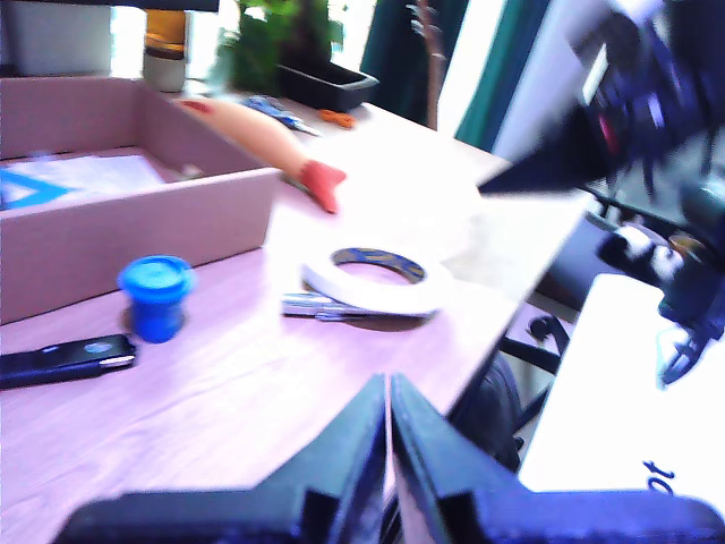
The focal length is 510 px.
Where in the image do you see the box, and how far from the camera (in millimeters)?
(135, 215), 309 millimeters

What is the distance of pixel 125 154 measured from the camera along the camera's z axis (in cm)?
49.6

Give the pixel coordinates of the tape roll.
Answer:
(377,279)

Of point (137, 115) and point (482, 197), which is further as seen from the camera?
point (482, 197)

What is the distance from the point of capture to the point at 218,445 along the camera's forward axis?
0.258 m

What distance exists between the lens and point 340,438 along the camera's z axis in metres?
0.096

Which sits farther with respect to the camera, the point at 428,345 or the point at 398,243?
the point at 398,243

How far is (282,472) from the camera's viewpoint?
0.085 meters

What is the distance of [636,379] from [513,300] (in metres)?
0.111

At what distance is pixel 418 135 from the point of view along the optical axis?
793 mm

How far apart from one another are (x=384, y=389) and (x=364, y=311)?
23.6 cm

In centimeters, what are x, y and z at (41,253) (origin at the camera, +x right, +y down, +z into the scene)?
(-18.1, -1.6, 28.0)

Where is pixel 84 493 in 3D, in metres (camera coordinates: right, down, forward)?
(-0.126, 0.091, 0.223)

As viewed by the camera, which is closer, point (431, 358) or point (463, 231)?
point (431, 358)

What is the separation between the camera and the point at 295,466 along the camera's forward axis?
0.284 feet

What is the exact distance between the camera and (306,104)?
780 mm

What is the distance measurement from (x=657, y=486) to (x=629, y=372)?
105mm

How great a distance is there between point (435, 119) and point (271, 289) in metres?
0.856

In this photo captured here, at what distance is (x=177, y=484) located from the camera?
0.236 m
